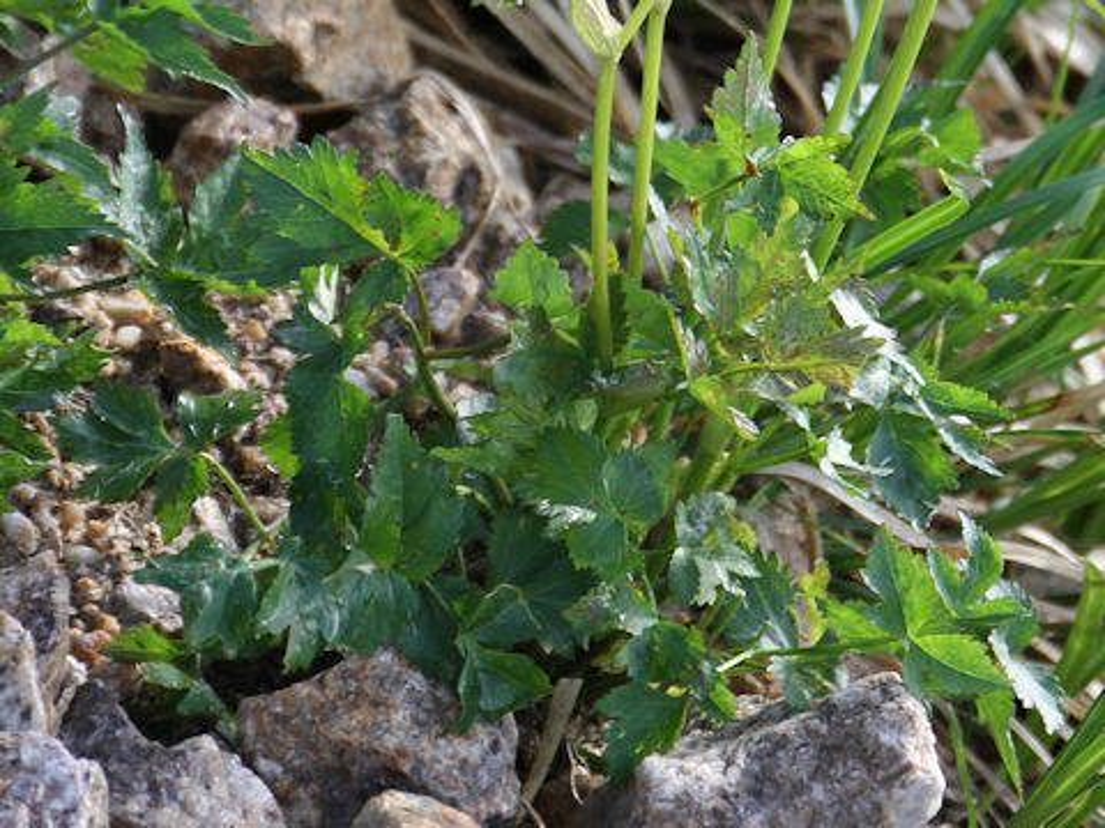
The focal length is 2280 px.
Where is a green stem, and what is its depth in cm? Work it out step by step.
Location: (601, 215)
Opposite edges: (601, 369), (604, 58)
Size in the image = √((604 - 601)² + (369 - 58)²) = 311 px
Physical size ≈ 8.9 cm
Distance from the camera = focal length × physical size / size in the image = 2280 × 8.9 / 311 = 65.2 cm
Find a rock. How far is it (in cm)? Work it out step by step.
Location: (445, 166)
Opposite edges: (383, 100), (521, 242)
Size in the image = √((521 - 383)² + (242 - 100)²) = 198 px
Physical size ≈ 7.3 cm
Distance from the camera = focal length × physical size / size in the image = 2280 × 7.3 / 198 = 84.1 cm
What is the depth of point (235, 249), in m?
0.665
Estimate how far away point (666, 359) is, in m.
0.652
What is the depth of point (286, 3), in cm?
83.7
